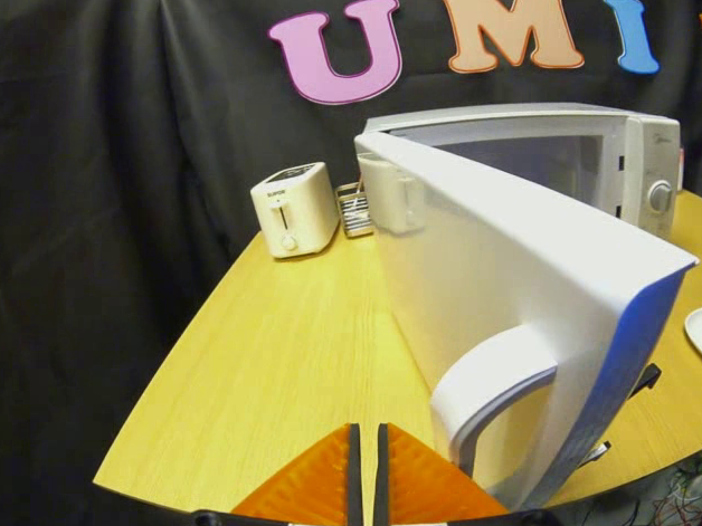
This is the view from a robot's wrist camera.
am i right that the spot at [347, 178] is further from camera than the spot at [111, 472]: Yes
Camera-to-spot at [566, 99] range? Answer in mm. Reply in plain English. 633 mm, roughly.
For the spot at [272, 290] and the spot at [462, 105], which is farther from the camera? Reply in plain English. The spot at [462, 105] is the farther one.
